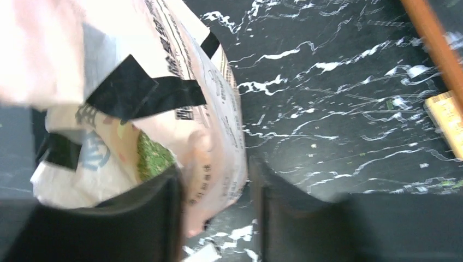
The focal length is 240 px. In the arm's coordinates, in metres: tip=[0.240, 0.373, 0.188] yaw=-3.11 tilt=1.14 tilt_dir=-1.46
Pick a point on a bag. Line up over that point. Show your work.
Bag: pixel (156, 119)
Spot straight below the gripper: (219, 161)
Gap right in the image ≈ -0.022 m
Gap up in the image ≈ 0.015 m
Image right, in the arm's axes = (cos(yaw), sin(yaw)) = (cos(-3.11), sin(-3.11)) = (-1.000, -0.032)
Image up, in the arm's axes = (-sin(yaw), cos(yaw)) = (0.032, -1.000)
Move = gap right × image right + gap up × image up = -0.022 × (-1.000, -0.032) + 0.015 × (0.032, -1.000) = (0.022, -0.014) m
Goal = tip + move = (0.240, 0.373) + (0.022, -0.014) = (0.262, 0.359) m
Distance to move = √(0.022² + (-0.014)²) = 0.026 m
Lined up before moving (within 0.02 m)? 0.026 ≥ 0.02, so no
